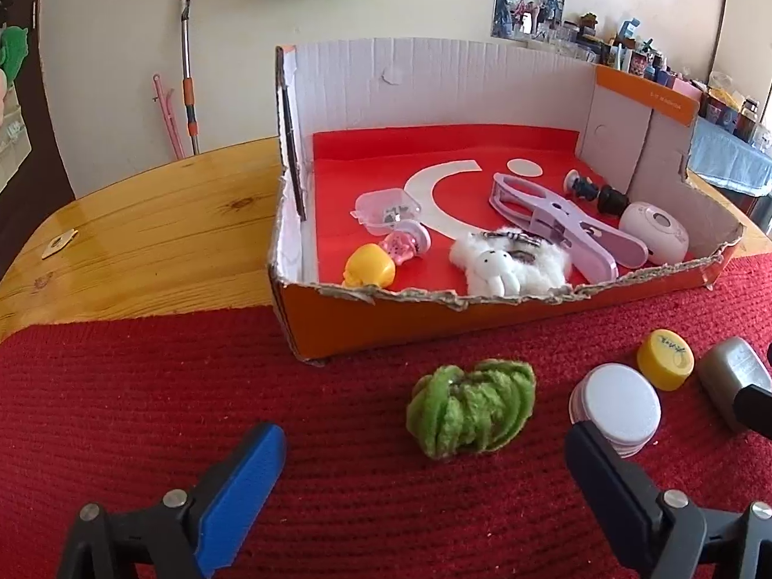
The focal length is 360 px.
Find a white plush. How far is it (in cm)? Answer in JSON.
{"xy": [505, 264], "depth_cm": 14.3}
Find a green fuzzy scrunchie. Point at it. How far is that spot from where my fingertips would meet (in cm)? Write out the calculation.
Where the fingertips would meet: at (423, 416), depth ≈ 13.1 cm
Green fuzzy scrunchie: at (473, 412), depth ≈ 10.3 cm
Forward = object depth − fingertip depth = 10.3 − 13.1 = -2.8 cm
Right of the fingertips ≈ 1.5 cm
Down from the fingertips ≈ -0.9 cm
Distance = √(forward² + right² + down²) = √((-2.8)² + 1.5² + (-0.9)²) = 3.3 cm
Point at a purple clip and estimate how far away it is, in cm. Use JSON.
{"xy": [558, 218], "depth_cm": 18.4}
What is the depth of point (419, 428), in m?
0.105
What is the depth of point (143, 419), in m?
0.114
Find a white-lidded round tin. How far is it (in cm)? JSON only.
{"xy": [616, 406], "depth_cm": 11.8}
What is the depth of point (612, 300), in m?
0.155
